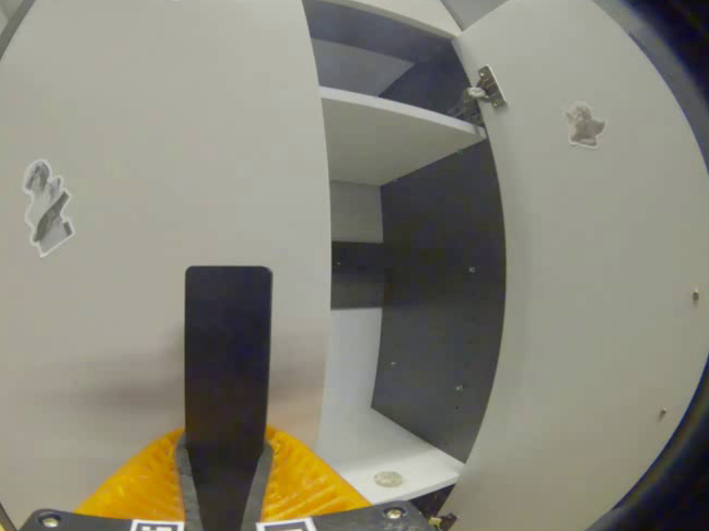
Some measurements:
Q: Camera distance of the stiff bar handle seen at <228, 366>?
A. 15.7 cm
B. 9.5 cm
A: B
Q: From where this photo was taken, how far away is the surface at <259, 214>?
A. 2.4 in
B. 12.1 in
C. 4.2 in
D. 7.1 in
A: D
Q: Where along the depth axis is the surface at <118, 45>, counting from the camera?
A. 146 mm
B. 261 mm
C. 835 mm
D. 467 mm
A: A
